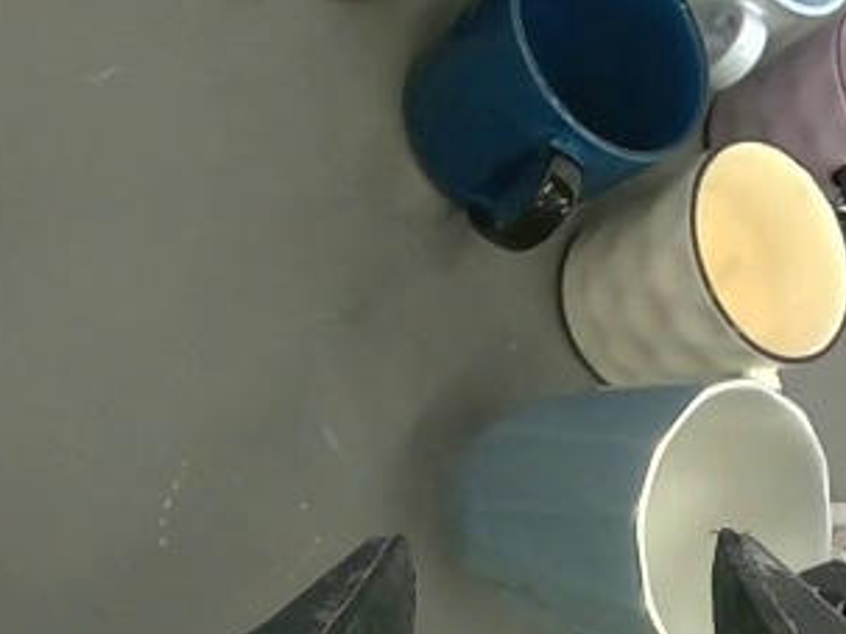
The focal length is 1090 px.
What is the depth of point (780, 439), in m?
0.337
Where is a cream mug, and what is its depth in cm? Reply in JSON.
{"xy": [766, 297], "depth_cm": 45.8}
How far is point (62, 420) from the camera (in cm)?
33.3
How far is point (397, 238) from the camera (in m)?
0.417
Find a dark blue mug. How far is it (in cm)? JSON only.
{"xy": [604, 18], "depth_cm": 42.3}
